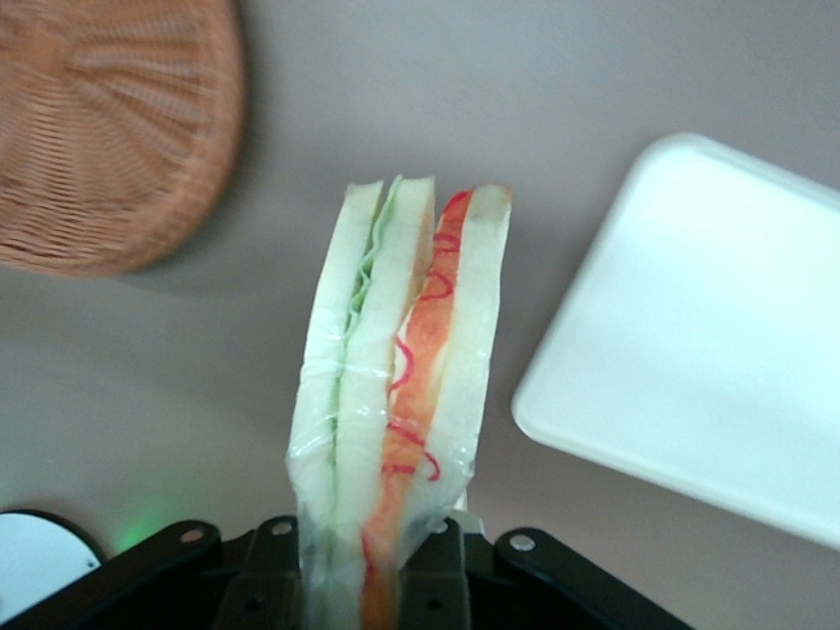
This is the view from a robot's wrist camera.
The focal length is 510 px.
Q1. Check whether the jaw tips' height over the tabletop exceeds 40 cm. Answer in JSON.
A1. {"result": false}

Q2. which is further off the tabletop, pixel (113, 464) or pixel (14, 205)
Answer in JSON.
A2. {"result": "pixel (14, 205)"}

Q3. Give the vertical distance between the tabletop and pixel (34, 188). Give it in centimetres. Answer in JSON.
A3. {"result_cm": 1.5}

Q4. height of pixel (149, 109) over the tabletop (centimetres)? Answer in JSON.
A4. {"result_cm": 1.5}

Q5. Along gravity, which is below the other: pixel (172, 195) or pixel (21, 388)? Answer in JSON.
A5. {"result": "pixel (21, 388)"}

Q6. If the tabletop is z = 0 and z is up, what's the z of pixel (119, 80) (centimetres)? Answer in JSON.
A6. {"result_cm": 1.5}

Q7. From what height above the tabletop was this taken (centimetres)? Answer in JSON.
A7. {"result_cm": 38.1}

